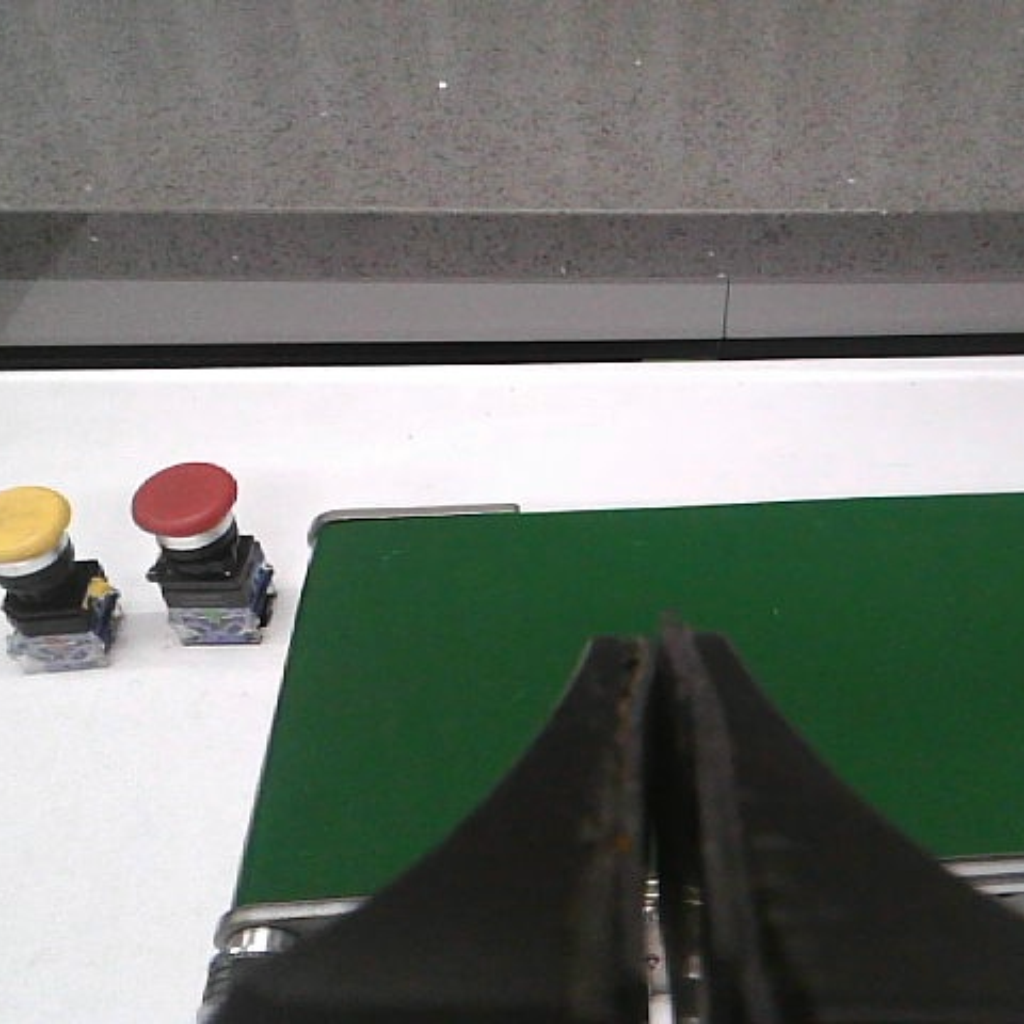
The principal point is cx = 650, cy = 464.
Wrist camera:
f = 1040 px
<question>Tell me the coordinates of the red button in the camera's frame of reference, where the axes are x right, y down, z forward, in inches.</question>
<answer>(-7.0, 0.5, 15.9)</answer>
